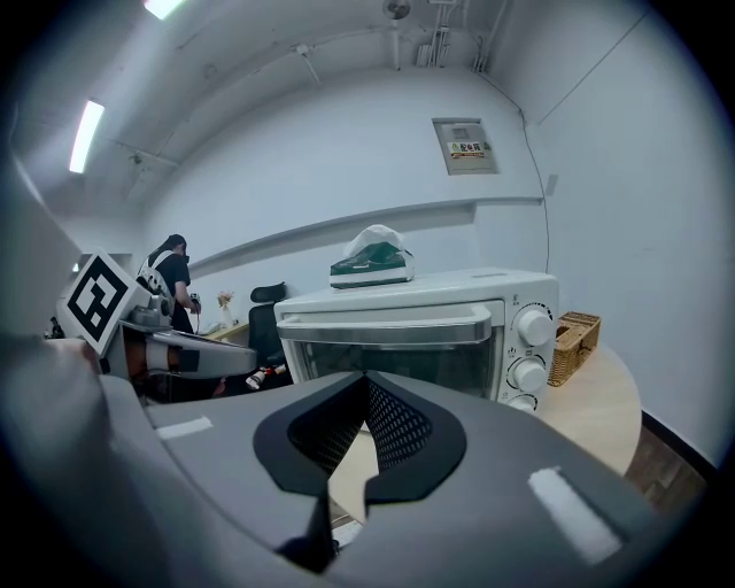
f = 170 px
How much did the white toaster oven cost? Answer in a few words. Can't tell from the photo
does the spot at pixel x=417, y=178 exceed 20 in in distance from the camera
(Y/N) Y
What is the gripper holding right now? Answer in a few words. Nothing
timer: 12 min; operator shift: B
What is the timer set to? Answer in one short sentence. The timer is set to 12 minutes.
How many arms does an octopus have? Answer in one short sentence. An octopus has eight arms.
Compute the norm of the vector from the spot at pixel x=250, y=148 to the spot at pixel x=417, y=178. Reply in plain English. Straight-line distance, the spot at pixel x=250, y=148 to the spot at pixel x=417, y=178: 63.2 in.
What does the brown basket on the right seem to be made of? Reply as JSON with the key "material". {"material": "wicker"}
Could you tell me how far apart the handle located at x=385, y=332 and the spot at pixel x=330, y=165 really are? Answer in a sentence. The distance of the handle located at x=385, y=332 from the spot at pixel x=330, y=165 is about 56.4 in.
